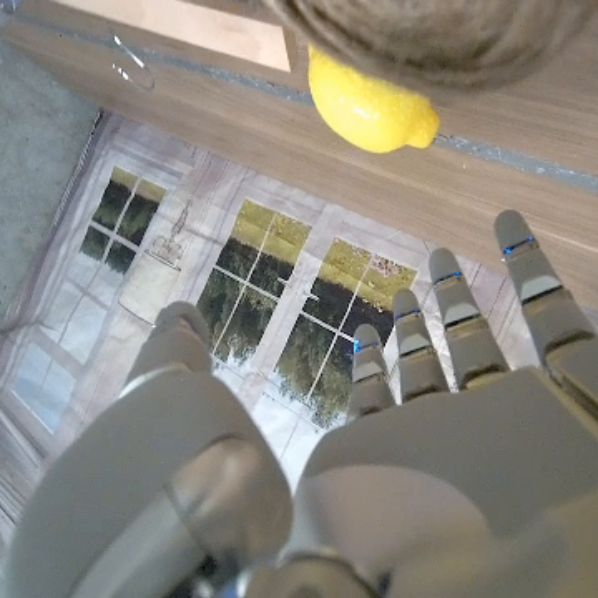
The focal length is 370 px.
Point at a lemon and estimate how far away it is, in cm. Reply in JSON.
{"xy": [381, 117], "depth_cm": 21.4}
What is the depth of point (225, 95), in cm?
42.3
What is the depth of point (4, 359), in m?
0.816
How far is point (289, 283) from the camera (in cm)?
60.5
